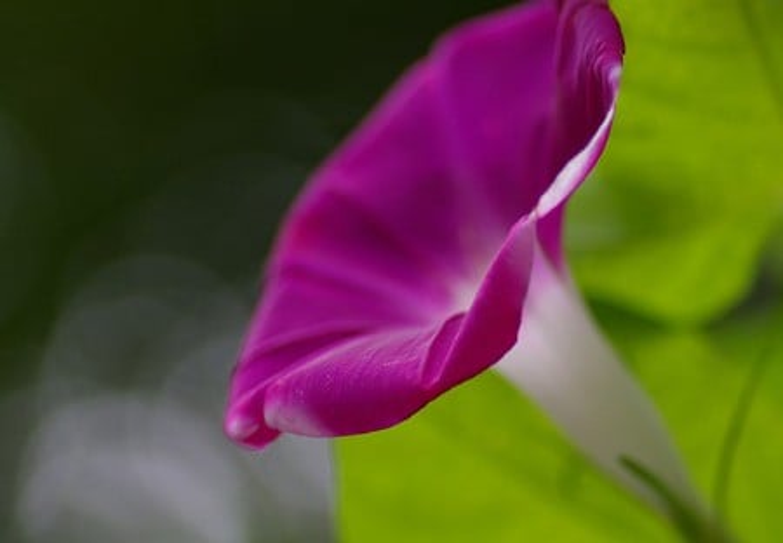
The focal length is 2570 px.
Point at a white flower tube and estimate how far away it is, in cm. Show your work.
Location: (594, 394)
Opposite edges: (528, 296), (695, 516)
Size in the image = √((695 − 528)² + (516 − 296)²) = 276 px
True size ≈ 3.0 cm
Distance = focal length × true size / size in the image = 2570 × 3.0 / 276 = 27.9 cm
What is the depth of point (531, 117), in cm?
29.0
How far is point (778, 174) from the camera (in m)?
0.294
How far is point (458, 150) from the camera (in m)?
0.306
